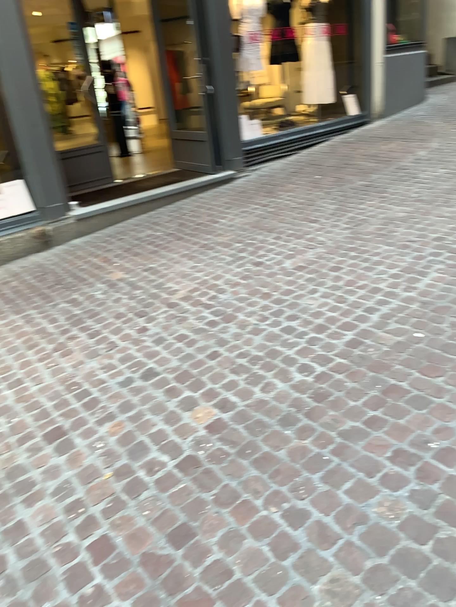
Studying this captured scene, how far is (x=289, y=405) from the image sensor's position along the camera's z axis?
2258 mm

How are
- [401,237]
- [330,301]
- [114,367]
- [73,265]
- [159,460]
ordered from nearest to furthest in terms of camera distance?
[159,460]
[114,367]
[330,301]
[401,237]
[73,265]

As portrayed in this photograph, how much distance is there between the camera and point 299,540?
1.63 metres

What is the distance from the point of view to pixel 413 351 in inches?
96.0

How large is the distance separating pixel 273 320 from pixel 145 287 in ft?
3.89

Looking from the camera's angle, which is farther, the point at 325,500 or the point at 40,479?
the point at 40,479

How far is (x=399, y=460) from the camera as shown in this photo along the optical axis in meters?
1.85

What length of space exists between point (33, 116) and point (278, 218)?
232cm

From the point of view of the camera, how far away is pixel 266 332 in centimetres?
286

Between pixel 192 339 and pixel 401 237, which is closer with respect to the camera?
pixel 192 339

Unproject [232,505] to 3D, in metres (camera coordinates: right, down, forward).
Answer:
(0.02, 0.75, 1.81)

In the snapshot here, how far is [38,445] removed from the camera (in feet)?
7.54

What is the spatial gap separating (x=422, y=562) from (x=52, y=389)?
1.97 m

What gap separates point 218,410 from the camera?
2.32 m

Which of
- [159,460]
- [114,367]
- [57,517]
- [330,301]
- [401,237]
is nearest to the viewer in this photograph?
[57,517]

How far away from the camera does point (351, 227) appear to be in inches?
161

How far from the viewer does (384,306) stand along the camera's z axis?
288cm

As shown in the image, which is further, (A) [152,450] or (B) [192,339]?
(B) [192,339]

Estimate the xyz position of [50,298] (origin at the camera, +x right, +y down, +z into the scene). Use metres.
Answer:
(-1.34, 0.01, 3.84)

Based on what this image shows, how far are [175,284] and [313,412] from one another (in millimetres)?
1774

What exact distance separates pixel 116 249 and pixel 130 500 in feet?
9.89

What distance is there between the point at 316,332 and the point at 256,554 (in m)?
1.37

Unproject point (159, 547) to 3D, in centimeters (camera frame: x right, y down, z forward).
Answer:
(-23, 84, 170)
